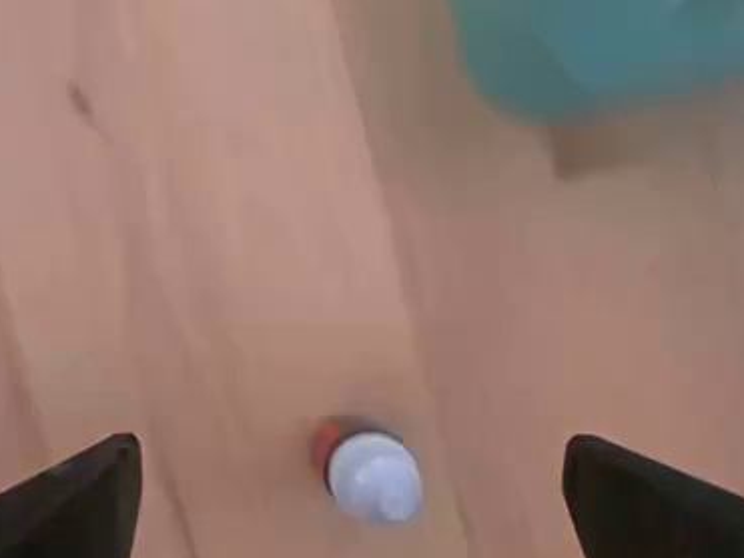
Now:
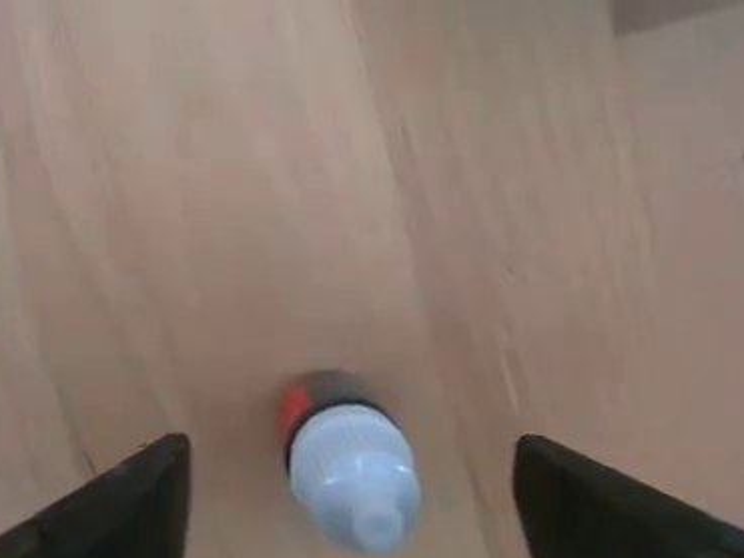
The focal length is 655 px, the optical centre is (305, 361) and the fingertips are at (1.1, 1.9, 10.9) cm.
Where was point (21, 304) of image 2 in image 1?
[129, 356]
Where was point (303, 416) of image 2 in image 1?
[336, 441]
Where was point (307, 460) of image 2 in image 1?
[343, 472]
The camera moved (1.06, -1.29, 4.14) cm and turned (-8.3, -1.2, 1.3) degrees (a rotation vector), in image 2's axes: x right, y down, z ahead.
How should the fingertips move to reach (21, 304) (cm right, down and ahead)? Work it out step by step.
Match in image 1: (129, 356)
Lens distortion: small
With the camera's turn undone = (129, 356) rotated by (8.3, 1.2, -1.3) degrees = (141, 265)
Parallax in x = 141 - 21 = 120 px
Pixels from centre = 141 - 305 = -164 px
Depth = (focal length * move right - pixels from centre * move ahead) / parallax = (655 * 1.06 - (-164) * 4.14) / 120 = (694.3 - (-678.96)) / 120 = 1373.26 / 120 = 11.4 cm
Right of the camera = (x - centre x) * depth / focal length = (21 - 305) * 11.4 / 655 = -4.9 cm
Down from the camera = (y - centre y) * depth / focal length = (304 - 361) * 11.4 / 655 = -1.0 cm
From the fingertips = (right, down, depth) - fingertips = (-4.9, -1.0, 11.4) - (1.1, 1.9, 10.9) = (-6.0, -2.9, 0.5) cm
Between the fingers? no
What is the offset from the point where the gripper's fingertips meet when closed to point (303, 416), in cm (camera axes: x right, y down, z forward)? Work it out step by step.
Match in image 1: (336, 441)
Lens distortion: small
With the camera's turn undone = (336, 441) rotated by (8.3, 1.2, -1.3) degrees = (350, 345)
Parallax in y = 345 - 416 = -71 px
Pixels from centre = 345 - 361 = -16 px
Depth = (focal length * move down - pixels from centre * move ahead) / parallax = (655 * (-1.29) - (-16) * 4.14) / (-71) = (-844.95 - (-66.24)) / (-71) = -778.71 / (-71) = 11.0 cm
Right of the camera = (x - centre x) * depth / focal length = (303 - 305) * 11.0 / 655 = 0.0 cm
Down from the camera = (y - centre y) * depth / focal length = (416 - 361) * 11.0 / 655 = 0.9 cm
From the fingertips = (right, down, depth) - fingertips = (0.0, 0.9, 11.0) - (1.1, 1.9, 10.9) = (-1.1, -1.0, 0.1) cm
Between the fingers? yes
